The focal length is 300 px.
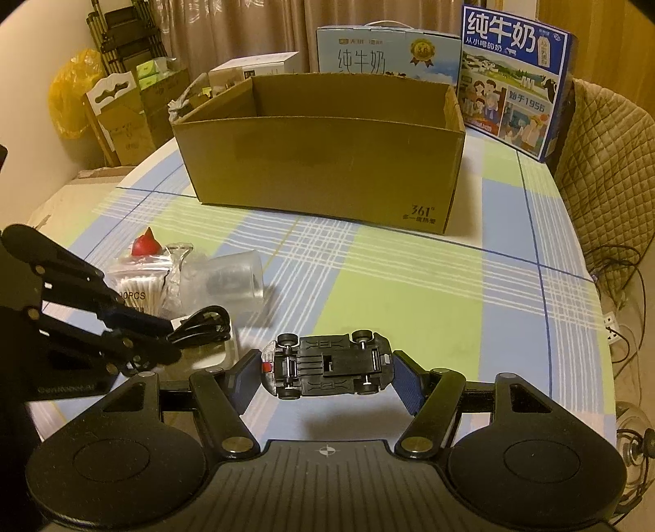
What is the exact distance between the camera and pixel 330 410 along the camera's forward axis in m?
0.215

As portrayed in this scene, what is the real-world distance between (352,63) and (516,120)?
32.9 centimetres

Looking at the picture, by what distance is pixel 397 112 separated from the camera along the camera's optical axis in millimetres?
414

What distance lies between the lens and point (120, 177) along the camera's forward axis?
1.082 m

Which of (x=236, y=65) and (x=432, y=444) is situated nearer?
(x=432, y=444)

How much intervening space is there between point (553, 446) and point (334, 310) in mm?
232

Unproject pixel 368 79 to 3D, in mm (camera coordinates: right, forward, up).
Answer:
(62, 385, 308)

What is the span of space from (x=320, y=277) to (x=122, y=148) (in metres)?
1.323

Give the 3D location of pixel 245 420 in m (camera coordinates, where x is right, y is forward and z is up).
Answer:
(-0.062, 0.210, -0.104)

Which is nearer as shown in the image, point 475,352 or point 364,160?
point 475,352

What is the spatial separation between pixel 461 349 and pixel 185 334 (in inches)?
8.71

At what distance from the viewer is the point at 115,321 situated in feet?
0.526

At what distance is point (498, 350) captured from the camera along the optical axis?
236mm

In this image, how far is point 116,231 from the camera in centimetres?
38.1

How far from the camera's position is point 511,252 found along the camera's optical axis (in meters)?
0.310

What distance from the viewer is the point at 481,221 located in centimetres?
34.6

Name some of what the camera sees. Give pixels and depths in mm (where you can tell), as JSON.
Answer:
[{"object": "black toy car", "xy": [327, 364], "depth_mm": 133}, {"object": "open cardboard box", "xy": [327, 163], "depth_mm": 299}, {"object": "clear plastic cup", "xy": [225, 282]}, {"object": "yellow bag", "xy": [73, 94]}]

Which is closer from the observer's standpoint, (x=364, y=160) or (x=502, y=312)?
(x=502, y=312)
